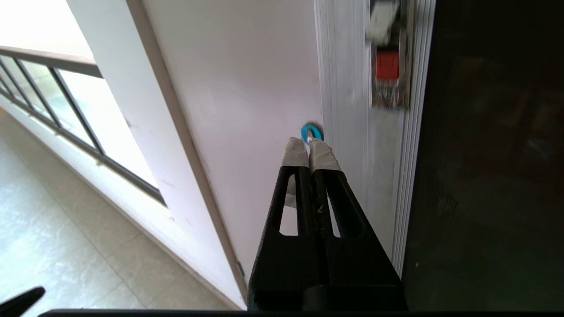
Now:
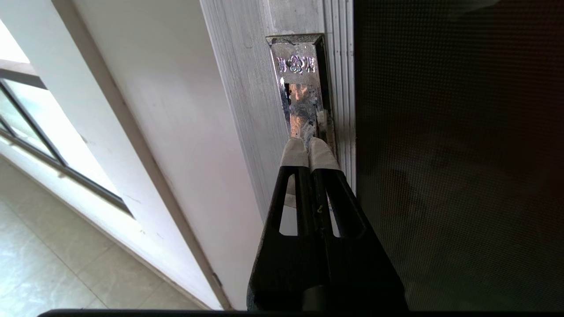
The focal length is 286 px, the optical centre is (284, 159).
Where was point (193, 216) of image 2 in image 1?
[224, 201]
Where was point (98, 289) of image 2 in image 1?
[124, 274]
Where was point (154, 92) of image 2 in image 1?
[204, 75]
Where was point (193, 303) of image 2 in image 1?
[213, 294]
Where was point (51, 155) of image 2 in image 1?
[92, 144]
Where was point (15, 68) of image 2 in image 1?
[73, 58]
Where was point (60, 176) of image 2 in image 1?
[97, 164]
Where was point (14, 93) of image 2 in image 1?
[66, 84]
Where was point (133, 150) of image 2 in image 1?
[176, 132]
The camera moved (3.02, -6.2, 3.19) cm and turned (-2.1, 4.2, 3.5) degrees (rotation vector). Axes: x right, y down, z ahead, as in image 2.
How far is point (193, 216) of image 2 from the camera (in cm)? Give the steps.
In image 1: (224, 201)
Lens distortion: small
Corrected for the turn = (224, 201) rotated by (2.1, -4.2, -3.5) degrees = (205, 195)
Shift in y = 195 − 216 = -21 px
Pixels from centre = 195 − 159 = 36 px
Depth = (focal length × move down − pixels from centre × move ahead) ÷ shift = (286 × (-6.2) − 36 × 3.19) ÷ (-21) = (-1773.2 − 114.84) ÷ (-21) = -1888.04 ÷ (-21) = 89.9 cm
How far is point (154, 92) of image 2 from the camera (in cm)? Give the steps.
In image 1: (204, 75)
Lens distortion: small
Corrected for the turn = (204, 75) rotated by (2.1, -4.2, -3.5) degrees = (174, 67)
Shift in y = 67 − 92 = -25 px
Pixels from centre = 67 − 159 = -92 px
Depth = (focal length × move down − pixels from centre × move ahead) ÷ shift = (286 × (-6.2) − (-92) × 3.19) ÷ (-25) = (-1773.2 − (-293.48)) ÷ (-25) = -1479.72 ÷ (-25) = 59.2 cm
